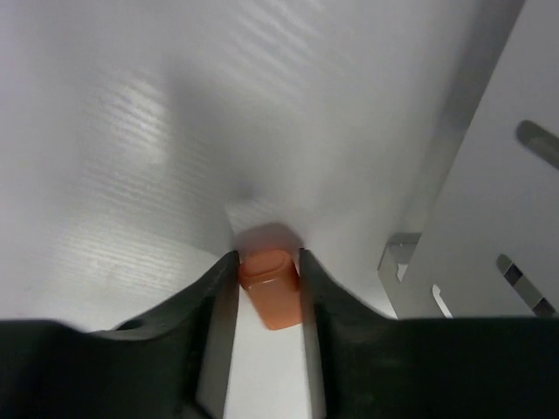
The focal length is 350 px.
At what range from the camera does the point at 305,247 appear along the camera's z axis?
155 millimetres

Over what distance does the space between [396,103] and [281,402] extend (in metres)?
0.242

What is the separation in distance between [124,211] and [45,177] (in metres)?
0.027

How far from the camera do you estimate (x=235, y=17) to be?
92 mm

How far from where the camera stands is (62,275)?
0.474ft

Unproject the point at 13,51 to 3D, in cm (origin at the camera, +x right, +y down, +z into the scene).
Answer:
(-7.0, -4.2, 9.0)

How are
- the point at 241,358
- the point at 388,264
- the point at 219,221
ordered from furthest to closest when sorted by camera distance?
the point at 241,358, the point at 388,264, the point at 219,221

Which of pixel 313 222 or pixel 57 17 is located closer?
pixel 57 17

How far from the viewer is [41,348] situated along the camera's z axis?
33mm

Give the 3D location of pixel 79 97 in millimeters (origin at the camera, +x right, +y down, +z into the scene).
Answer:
(-59, -33, 99)

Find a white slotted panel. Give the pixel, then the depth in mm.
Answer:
(502,218), 94 mm

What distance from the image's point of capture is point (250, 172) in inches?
4.93

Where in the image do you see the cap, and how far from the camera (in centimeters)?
(269, 278), 14.0 centimeters

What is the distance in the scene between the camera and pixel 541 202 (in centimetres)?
8.3

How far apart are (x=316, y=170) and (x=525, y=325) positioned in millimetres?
99

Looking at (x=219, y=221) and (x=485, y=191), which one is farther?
(x=219, y=221)

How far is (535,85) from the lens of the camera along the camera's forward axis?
0.268 feet

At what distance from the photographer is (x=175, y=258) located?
5.84 inches

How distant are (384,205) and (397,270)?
3.1 centimetres
